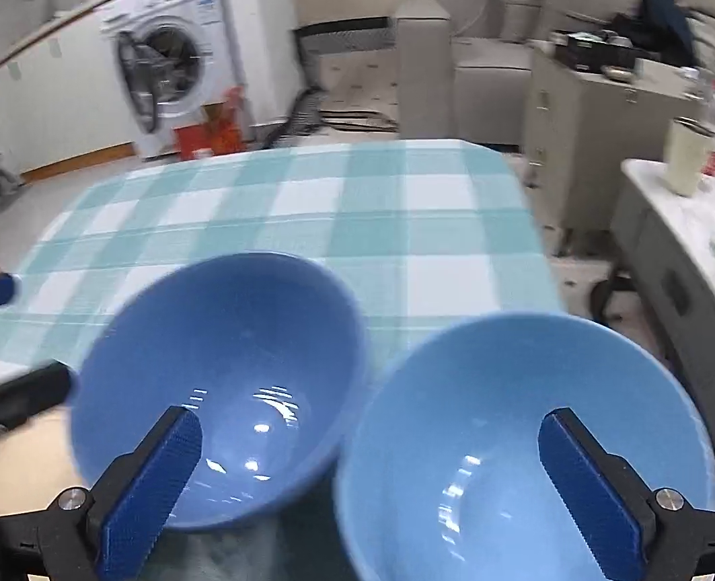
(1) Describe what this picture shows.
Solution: Two blue bowls sit between the jaws of a gripper at a table with a checked cloth, with furniture and a washing machine in the room behind.
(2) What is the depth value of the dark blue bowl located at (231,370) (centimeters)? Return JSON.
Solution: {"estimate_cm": 25.7}
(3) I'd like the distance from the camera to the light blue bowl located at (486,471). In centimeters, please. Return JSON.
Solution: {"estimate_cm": 20.0}
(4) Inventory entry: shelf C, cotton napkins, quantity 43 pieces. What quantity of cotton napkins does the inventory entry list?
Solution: The entry lists 43 pieces.
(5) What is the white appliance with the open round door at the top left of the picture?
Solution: A washing machine.
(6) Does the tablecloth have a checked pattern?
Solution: Yes, it does.
